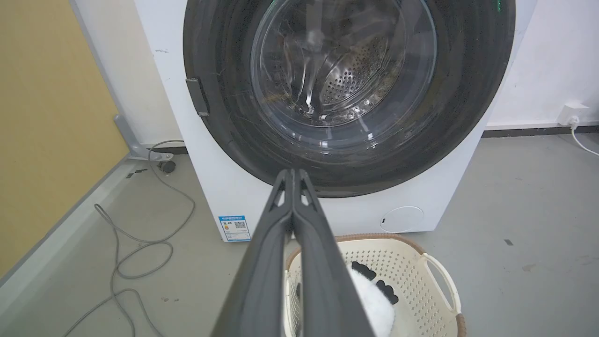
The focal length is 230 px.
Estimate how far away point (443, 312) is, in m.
0.404
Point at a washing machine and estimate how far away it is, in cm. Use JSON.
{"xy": [339, 88], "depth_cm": 45.0}
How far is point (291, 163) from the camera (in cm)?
46.2
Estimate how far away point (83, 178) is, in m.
0.799
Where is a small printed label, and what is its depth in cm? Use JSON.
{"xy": [234, 223], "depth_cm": 61.8}
